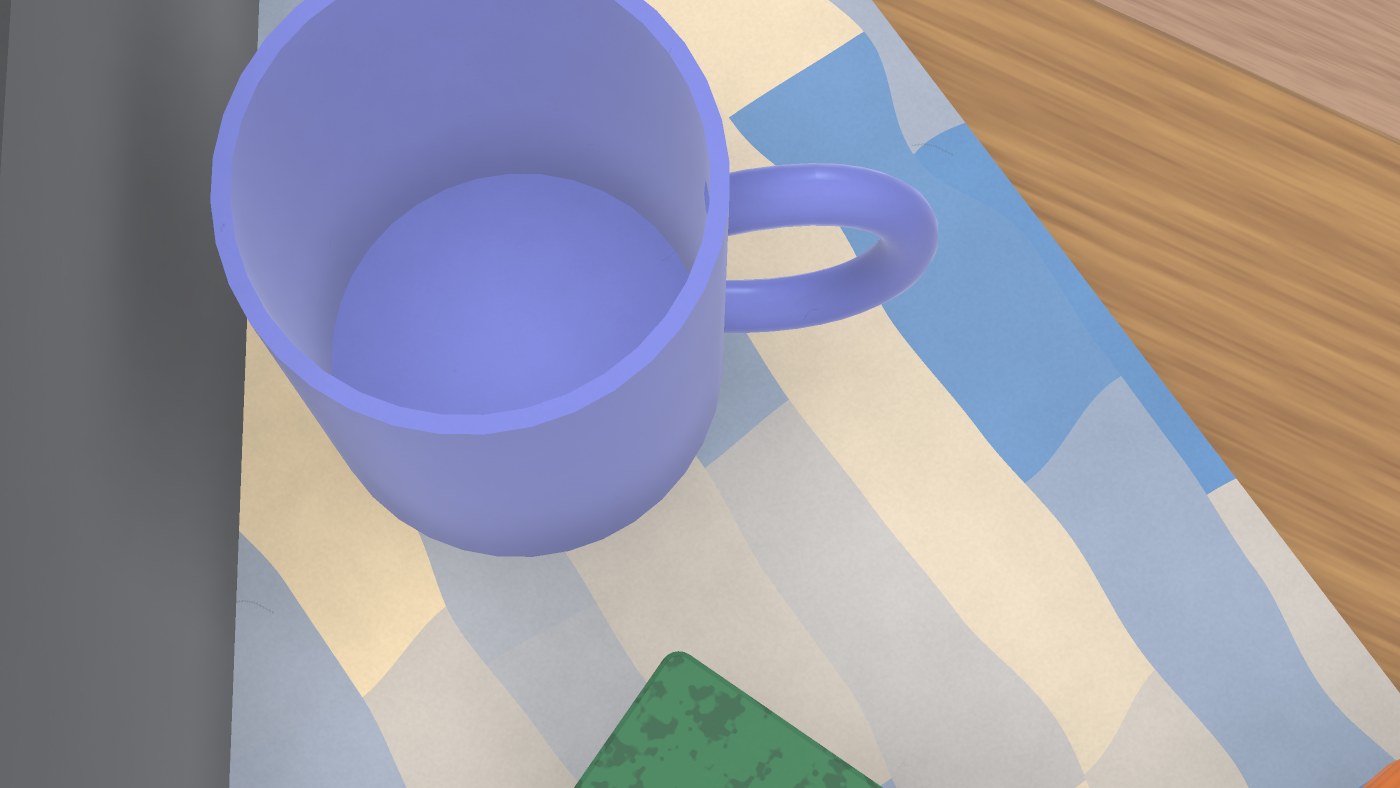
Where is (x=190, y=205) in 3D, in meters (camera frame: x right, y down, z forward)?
(-0.089, -0.033, 0.430)

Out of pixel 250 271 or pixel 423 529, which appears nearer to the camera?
pixel 250 271

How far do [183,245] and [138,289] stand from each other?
36mm

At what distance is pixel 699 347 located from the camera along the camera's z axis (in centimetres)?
39.9

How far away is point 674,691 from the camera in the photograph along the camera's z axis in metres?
0.432

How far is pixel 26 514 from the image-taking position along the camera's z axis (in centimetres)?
32.3

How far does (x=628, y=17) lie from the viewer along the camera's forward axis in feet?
1.257

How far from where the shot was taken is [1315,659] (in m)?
0.468

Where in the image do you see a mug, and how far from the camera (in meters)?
(516,253), 0.482 meters

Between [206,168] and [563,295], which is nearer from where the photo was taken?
[206,168]

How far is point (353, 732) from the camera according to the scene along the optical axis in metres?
0.465

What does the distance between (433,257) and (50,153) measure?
151mm

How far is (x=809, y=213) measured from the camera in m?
0.390

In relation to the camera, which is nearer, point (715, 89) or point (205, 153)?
point (205, 153)

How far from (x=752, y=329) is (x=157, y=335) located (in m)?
0.112

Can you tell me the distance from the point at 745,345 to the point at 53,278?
175mm

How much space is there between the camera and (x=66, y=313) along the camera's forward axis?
0.344 metres

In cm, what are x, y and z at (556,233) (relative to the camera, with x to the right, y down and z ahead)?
(-2.8, -3.2, 48.3)
